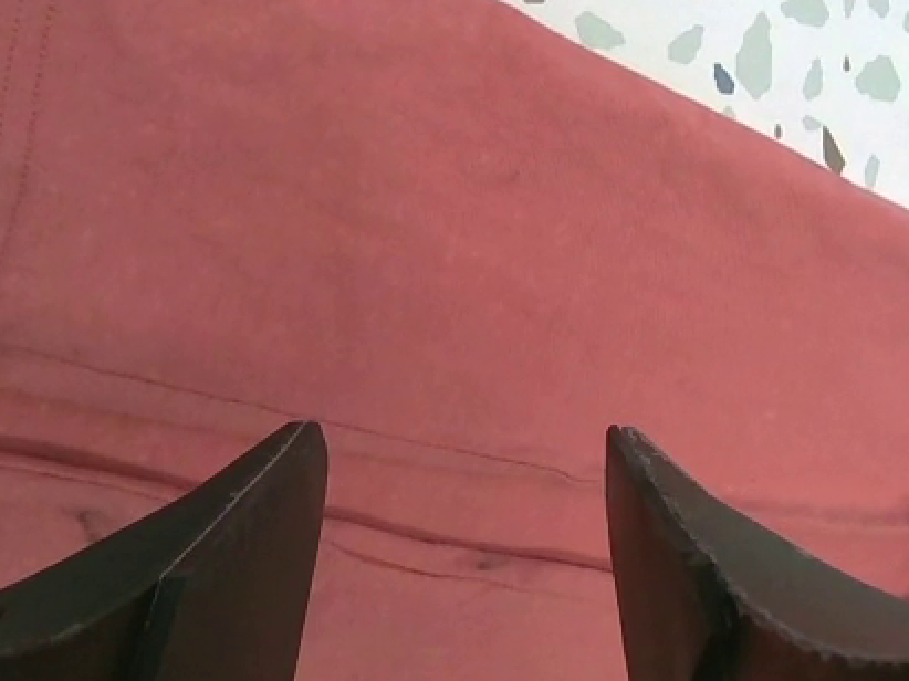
gripper pushed 7.4 inches where it points... still short of the red cloth @ (452, 204)? Format: JSON Answer: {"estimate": false}
What's the horizontal offset of the red cloth @ (452, 204) from the tool tip in this view (inches)? Format: JSON Positive means left. Answer: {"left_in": 0.3}
